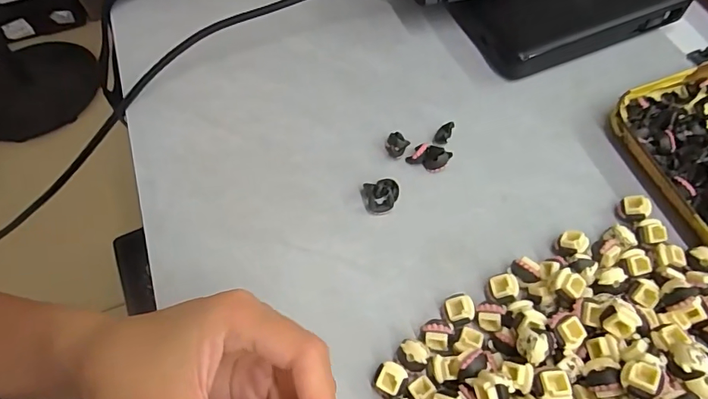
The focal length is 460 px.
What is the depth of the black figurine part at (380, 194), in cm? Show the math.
Edges: (360, 193), (399, 193)
Real size ≈ 2.4 cm
Size in the image = 399 − 360 = 39 px
Depth = focal length × real size / size in the image = 460 × 2.4 / 39 = 28.3 cm
